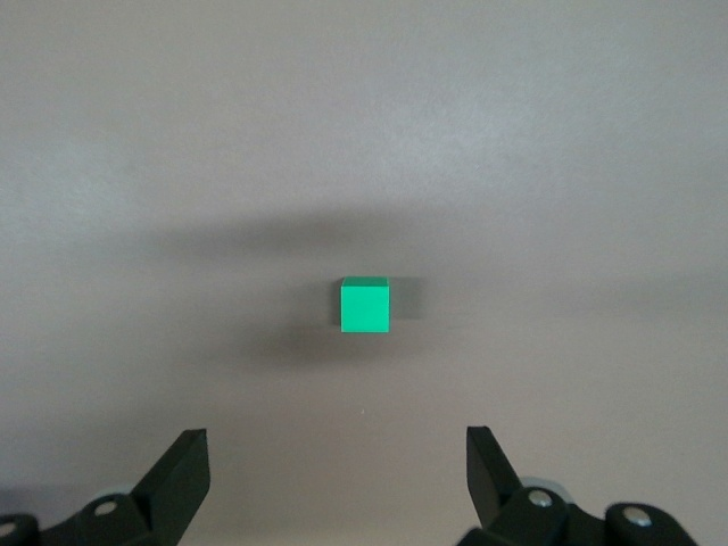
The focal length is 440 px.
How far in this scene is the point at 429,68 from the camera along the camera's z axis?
31.5cm

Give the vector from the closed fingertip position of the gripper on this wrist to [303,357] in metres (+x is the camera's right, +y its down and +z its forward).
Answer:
(-0.043, 0.010, 0.205)

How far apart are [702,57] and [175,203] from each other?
39.9 cm

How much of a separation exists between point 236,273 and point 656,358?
349 mm

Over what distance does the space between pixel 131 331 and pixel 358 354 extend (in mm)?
193

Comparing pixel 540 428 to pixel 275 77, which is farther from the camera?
pixel 540 428

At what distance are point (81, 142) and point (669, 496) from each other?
1.870 feet

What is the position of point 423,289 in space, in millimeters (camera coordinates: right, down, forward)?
(45, 12, 352)

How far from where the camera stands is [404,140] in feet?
1.074

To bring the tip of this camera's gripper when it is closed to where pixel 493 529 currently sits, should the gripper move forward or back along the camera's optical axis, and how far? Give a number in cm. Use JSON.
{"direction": "back", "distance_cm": 7.3}

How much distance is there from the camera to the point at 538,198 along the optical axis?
0.332 meters

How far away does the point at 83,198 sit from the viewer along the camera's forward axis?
0.346 meters

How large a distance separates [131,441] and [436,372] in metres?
0.279

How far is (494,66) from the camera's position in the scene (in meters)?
0.313

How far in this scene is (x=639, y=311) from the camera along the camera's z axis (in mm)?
347

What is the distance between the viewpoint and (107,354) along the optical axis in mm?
375

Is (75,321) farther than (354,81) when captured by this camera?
Yes

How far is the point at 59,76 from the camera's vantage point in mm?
326

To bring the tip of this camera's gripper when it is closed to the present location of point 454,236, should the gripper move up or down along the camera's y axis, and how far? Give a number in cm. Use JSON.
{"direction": "up", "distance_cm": 9.0}

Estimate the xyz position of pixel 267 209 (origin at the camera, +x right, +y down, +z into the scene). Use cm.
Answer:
(-7.7, -5.1, 34.3)

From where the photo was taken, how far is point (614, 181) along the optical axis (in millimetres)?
327

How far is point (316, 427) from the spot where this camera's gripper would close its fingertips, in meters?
0.232

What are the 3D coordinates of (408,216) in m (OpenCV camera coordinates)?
(0.032, -0.045, 0.340)

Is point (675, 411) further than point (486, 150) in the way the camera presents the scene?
Yes

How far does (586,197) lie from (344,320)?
0.672 feet
